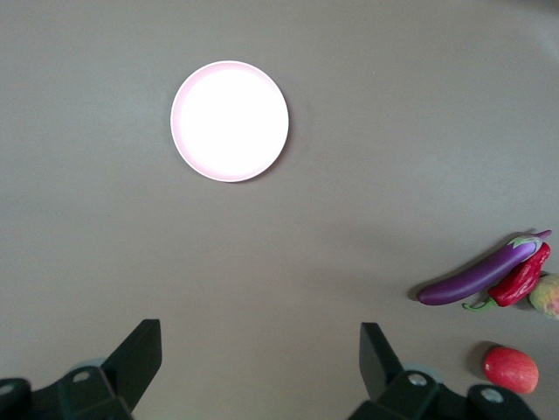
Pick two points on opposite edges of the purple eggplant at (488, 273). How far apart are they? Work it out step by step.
Actual span ≈ 3.9 cm
Endpoints: (481, 261), (493, 281)
Span in pixels = √((493 − 481)² + (281 − 261)²) = 23 px
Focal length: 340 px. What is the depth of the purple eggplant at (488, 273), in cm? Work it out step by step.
Depth = focal length × actual span ÷ span in pixels = 340 × 3.9 ÷ 23 = 57.7 cm
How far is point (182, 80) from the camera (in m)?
0.579
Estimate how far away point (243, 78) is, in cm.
56.5
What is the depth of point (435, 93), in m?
0.577
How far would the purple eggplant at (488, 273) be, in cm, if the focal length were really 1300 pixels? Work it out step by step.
Depth = focal length × actual span ÷ span in pixels = 1300 × 3.9 ÷ 23 = 220.4 cm
